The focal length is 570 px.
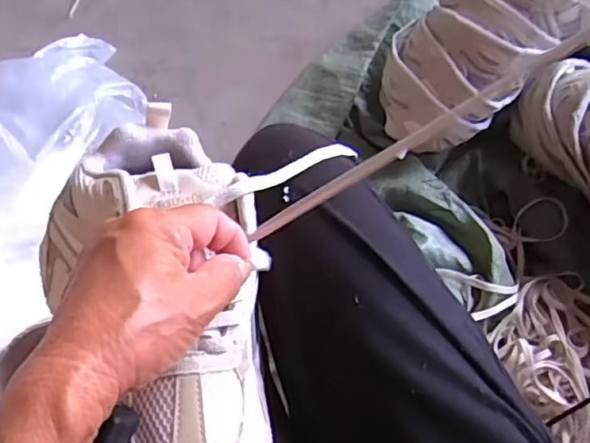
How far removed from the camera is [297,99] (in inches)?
31.25

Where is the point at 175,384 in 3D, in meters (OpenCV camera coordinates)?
(-0.063, 0.084, 0.299)

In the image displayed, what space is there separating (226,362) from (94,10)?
69.2 centimetres

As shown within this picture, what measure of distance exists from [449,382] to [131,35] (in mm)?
689

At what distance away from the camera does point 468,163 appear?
0.765 metres

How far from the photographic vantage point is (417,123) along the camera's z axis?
27.86 inches

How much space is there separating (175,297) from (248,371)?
0.096 metres

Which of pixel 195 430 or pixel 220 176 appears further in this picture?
pixel 220 176

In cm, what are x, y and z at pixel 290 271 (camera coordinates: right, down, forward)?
(-0.4, 3.0, 34.9)

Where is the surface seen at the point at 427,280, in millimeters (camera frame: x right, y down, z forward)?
(79, 35, 352)

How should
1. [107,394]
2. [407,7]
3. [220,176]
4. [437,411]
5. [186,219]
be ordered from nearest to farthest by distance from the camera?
[107,394], [186,219], [437,411], [220,176], [407,7]

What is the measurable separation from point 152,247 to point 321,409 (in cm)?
14.7

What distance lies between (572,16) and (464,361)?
535mm

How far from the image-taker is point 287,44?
0.796 m

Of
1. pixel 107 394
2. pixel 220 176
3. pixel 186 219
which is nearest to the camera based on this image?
pixel 107 394

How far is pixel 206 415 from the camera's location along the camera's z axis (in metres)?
0.293

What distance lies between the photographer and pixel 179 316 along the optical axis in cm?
24.9

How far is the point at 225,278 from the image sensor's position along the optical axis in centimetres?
28.3

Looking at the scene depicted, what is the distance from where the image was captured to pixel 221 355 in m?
0.313

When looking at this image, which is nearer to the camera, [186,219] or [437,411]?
[186,219]

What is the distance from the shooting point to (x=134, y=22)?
81.5cm

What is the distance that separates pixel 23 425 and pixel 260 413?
150 mm
